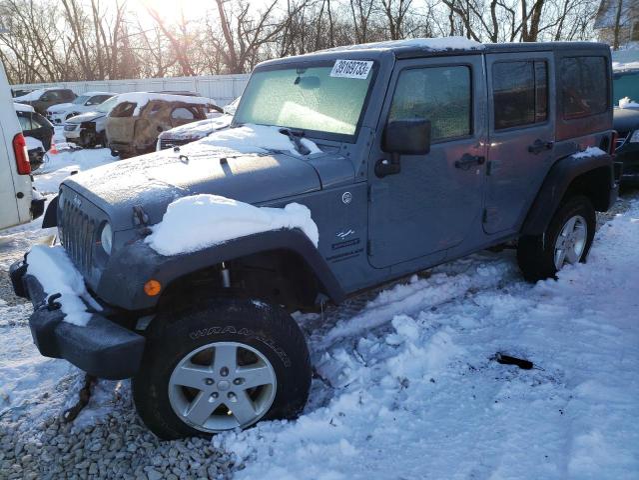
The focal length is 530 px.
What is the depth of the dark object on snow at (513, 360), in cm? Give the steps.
Edges: (494, 356), (533, 366)
Real size: about 25.7 cm
Size in the image = sqrt((533 - 494)^2 + (366 - 356)^2) = 40 px
Depth = focal length * real size / size in the image = 530 * 25.7 / 40 = 340.5 cm
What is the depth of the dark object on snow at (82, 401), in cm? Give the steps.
Edges: (93, 376), (66, 423)
Real size: about 31.2 cm
Size in the image = sqrt((93 - 66)^2 + (423 - 376)^2) = 54 px
Depth = focal length * real size / size in the image = 530 * 31.2 / 54 = 306.2 cm
